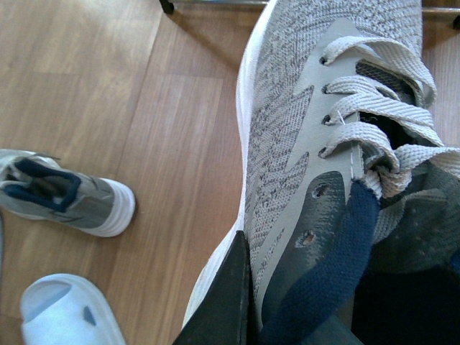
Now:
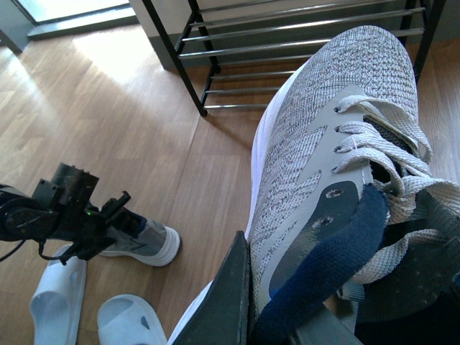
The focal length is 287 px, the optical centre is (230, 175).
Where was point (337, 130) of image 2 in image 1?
moved
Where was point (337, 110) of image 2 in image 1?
moved
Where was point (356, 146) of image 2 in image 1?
moved
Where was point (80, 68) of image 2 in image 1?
out of view
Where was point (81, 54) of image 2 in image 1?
out of view
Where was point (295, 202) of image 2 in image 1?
moved
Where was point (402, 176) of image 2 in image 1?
moved
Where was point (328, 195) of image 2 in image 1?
on the gripper
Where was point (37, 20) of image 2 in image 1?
out of view
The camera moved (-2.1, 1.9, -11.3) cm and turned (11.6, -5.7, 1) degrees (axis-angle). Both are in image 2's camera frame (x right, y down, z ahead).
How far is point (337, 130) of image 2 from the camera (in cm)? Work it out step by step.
Same point in image 1: it moved, so can't triangulate
Estimated depth ≈ 10.1 cm
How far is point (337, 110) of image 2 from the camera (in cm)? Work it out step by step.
Same point in image 1: it moved, so can't triangulate
Estimated depth ≈ 11.1 cm
